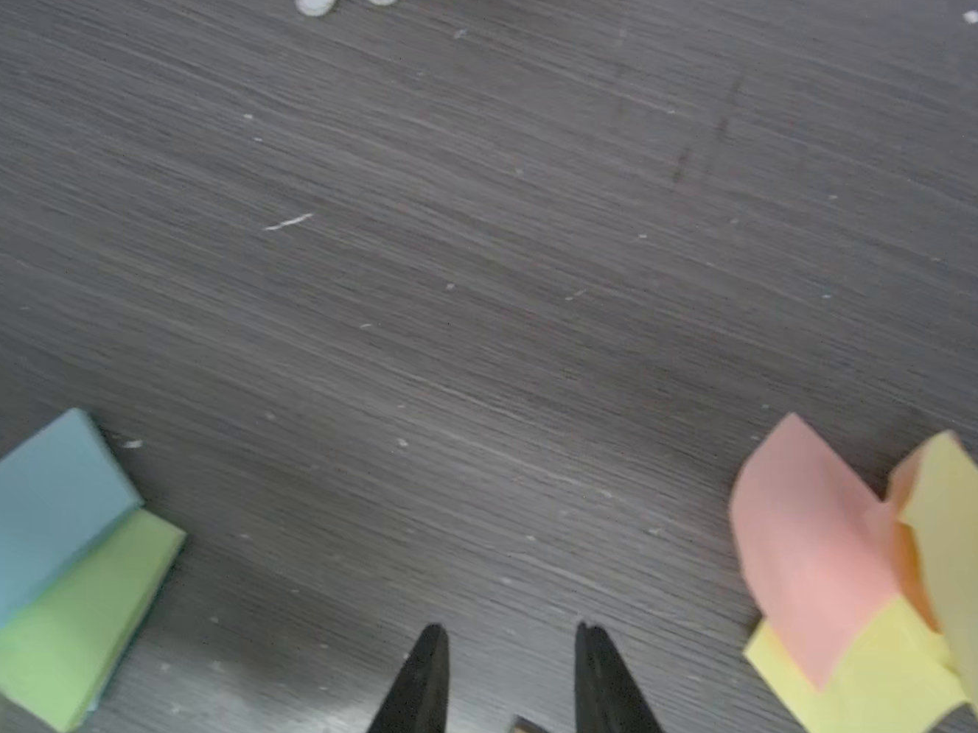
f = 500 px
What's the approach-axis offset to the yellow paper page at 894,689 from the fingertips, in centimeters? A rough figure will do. 6
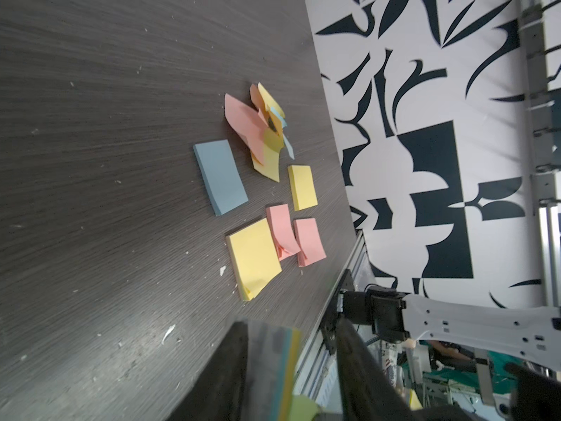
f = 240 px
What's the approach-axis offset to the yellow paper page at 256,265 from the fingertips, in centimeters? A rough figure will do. 17
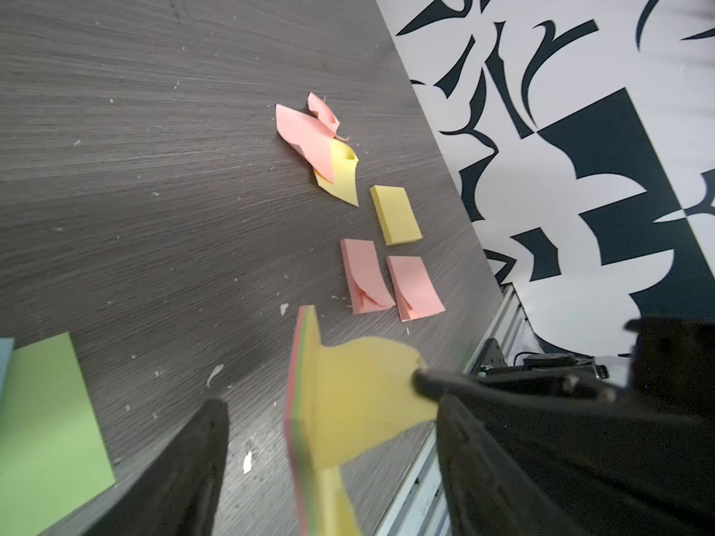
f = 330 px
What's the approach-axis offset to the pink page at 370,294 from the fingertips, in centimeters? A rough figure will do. 22
